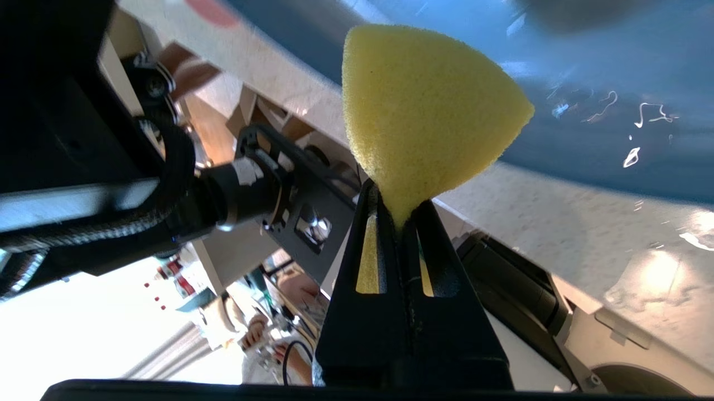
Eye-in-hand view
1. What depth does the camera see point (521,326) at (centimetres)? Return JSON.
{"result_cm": 38}
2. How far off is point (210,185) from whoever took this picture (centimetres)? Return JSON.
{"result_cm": 43}
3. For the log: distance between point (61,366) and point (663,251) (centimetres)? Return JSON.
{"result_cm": 485}
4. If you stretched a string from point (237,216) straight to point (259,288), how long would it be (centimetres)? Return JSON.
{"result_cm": 175}
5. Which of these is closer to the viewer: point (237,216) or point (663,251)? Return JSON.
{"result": "point (663,251)"}
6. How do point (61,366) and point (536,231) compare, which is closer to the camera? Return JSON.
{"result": "point (536,231)"}
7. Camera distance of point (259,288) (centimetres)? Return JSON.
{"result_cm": 208}
